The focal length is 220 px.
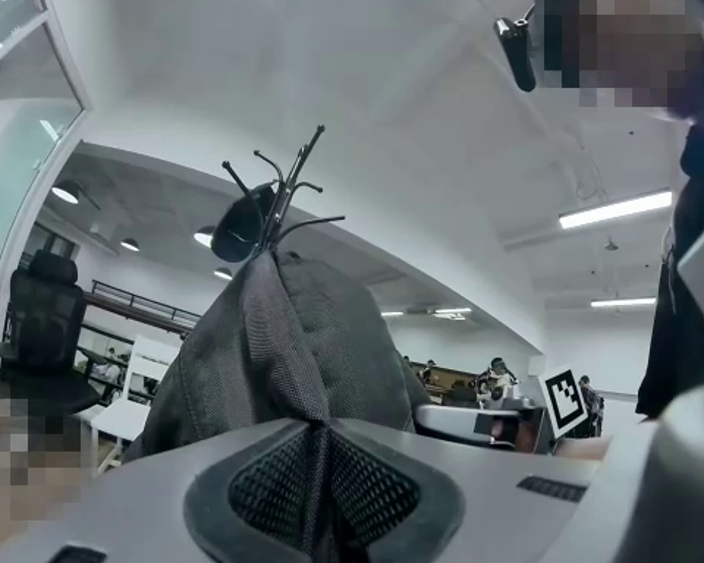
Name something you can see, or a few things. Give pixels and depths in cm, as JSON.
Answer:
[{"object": "fabric", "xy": [291, 332], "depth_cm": 11.7}]

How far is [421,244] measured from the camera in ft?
8.442

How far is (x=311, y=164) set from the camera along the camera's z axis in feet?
6.521

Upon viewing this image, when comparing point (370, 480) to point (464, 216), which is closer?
point (370, 480)

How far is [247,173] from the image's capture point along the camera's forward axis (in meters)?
1.686

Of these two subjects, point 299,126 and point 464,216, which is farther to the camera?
point 464,216

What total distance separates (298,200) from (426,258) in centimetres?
156.0

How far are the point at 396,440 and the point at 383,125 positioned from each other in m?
2.999

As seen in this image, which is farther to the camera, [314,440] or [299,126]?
[299,126]

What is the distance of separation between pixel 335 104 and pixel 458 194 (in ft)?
6.536

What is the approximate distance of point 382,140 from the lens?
8.050 ft

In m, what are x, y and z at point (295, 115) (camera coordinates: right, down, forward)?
(-0.522, -1.740, 1.997)

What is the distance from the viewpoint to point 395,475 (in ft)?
0.188

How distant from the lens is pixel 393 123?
233.2 cm

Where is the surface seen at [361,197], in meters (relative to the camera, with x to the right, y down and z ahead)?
(0.107, -0.854, 2.218)

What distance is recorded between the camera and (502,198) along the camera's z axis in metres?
2.869

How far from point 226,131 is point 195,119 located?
1.064 ft

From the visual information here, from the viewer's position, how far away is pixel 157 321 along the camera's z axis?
3.772 ft
